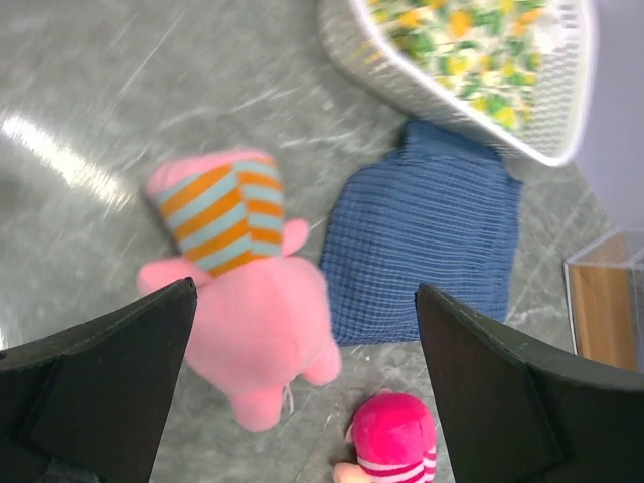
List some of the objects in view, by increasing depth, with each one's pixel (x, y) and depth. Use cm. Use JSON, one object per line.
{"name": "pink plush toy", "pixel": [262, 322], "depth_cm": 25.3}
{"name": "white plastic basket", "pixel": [348, 33], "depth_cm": 32.2}
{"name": "pink plush toy", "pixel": [393, 435], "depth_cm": 34.9}
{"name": "dark blue cloth", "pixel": [441, 209], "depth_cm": 38.3}
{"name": "yellow floral fabric", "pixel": [485, 52], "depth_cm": 38.6}

